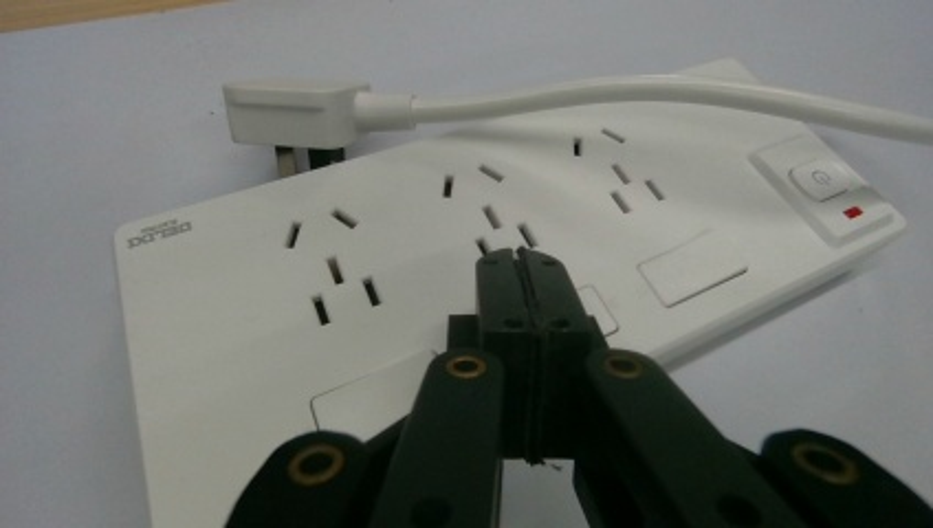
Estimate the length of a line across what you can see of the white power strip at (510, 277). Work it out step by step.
True span ≈ 20.9 cm
Opposite edges: (135, 385), (860, 178)
Apparent span = sqrt((860 - 135)^2 + (385 - 178)^2) = 754 px
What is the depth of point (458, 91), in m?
0.192
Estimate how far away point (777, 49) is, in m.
0.225
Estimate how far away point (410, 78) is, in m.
0.194
